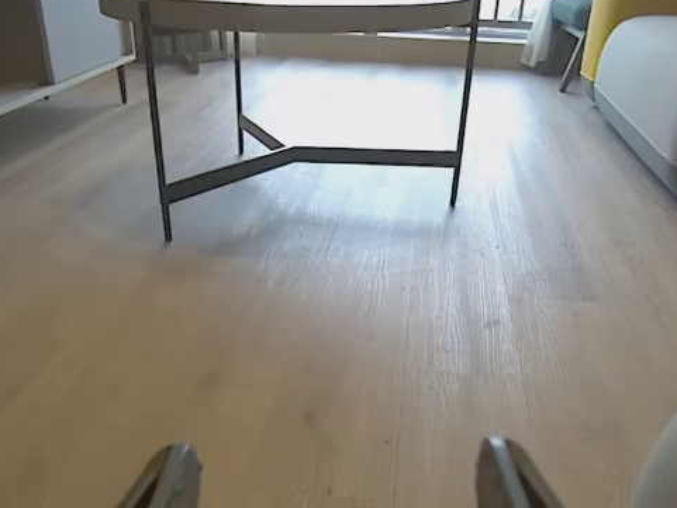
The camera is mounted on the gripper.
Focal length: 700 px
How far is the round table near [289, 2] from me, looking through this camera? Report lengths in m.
1.357
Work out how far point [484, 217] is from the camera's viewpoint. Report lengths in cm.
163.5
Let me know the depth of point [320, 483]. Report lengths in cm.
82.1
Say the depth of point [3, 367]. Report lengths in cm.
104.8
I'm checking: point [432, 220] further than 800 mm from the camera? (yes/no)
Yes.
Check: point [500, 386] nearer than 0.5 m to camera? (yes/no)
No.
